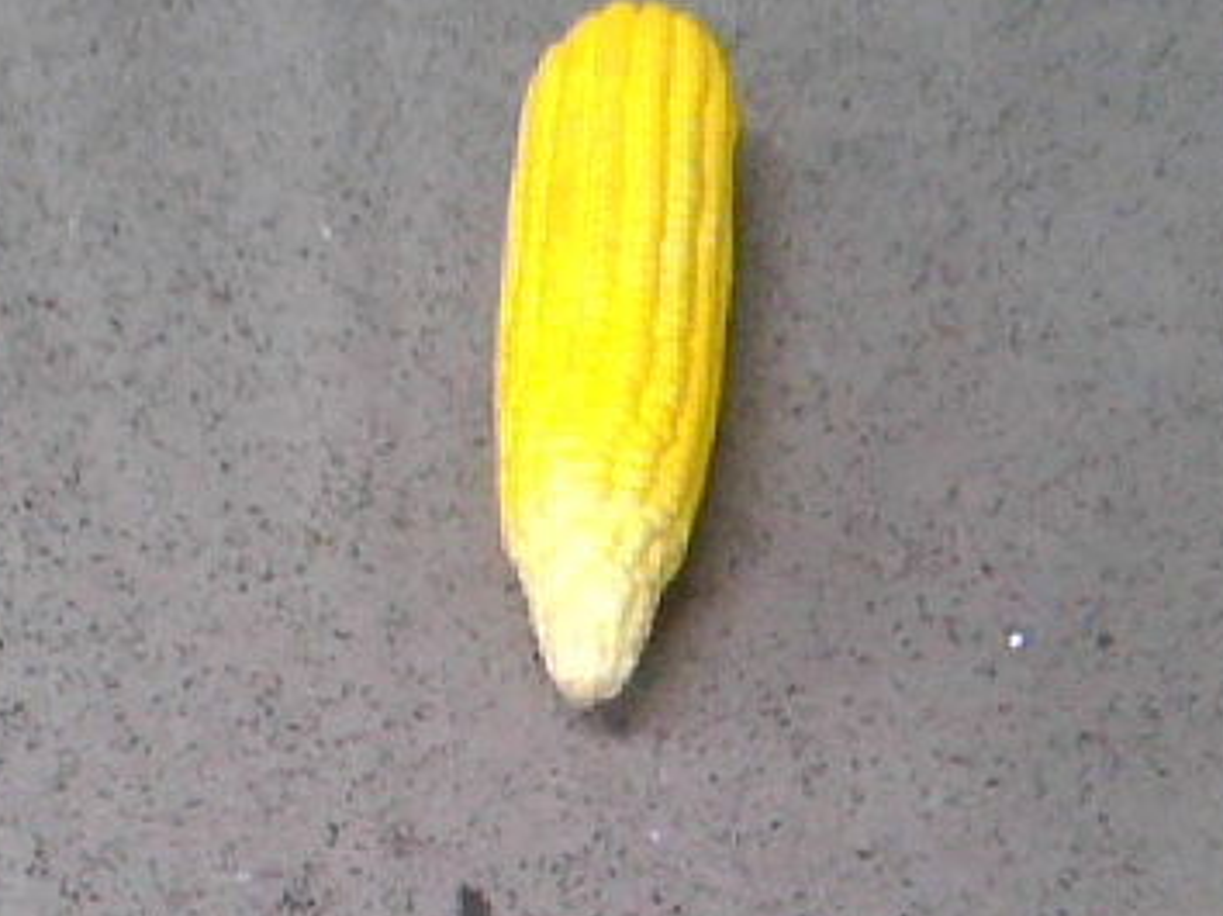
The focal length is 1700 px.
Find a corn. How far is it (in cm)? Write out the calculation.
Position in the image: (620, 209)
Endpoints: (498, 346), (722, 360)
Span in the image = √((722 − 498)² + (360 − 346)²) = 224 px
Physical span ≈ 4.5 cm
Distance = focal length × physical span / span in the image = 1700 × 4.5 / 224 = 34.2 cm
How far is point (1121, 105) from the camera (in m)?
0.44
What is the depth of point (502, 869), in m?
0.31
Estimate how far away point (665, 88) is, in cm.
37.7
